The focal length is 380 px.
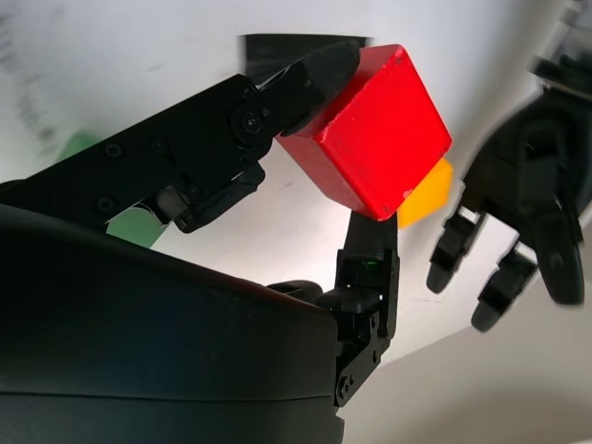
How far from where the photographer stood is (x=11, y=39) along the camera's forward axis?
0.530 feet

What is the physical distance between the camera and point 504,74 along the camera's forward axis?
12.26 inches

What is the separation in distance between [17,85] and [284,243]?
0.22 metres

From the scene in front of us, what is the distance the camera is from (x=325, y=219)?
0.34 m

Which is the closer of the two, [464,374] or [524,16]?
[524,16]

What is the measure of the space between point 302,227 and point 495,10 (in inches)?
8.65

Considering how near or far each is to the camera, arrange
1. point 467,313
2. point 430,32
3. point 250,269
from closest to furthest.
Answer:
point 430,32 < point 250,269 < point 467,313

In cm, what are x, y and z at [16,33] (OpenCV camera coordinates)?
(-11.8, -8.0, 16.1)

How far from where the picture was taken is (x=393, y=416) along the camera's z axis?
95.4 cm

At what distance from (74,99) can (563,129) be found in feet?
0.95

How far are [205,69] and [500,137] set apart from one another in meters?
0.21

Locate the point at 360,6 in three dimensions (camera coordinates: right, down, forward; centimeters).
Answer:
(3.8, -12.6, 21.7)

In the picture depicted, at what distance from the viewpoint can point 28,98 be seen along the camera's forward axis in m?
0.18

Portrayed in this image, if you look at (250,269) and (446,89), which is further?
(250,269)

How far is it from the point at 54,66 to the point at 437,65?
0.24 m

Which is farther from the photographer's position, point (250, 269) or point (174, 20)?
point (250, 269)

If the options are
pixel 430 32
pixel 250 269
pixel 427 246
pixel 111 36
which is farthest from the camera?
pixel 427 246

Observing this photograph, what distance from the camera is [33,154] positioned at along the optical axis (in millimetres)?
196

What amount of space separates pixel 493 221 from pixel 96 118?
48.4 centimetres

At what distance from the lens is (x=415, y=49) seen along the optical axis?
25.5 cm

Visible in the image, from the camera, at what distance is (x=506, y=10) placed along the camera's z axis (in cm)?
26.5

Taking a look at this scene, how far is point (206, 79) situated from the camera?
20.8cm

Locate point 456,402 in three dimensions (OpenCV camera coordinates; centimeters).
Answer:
(41.9, 47.0, 96.1)
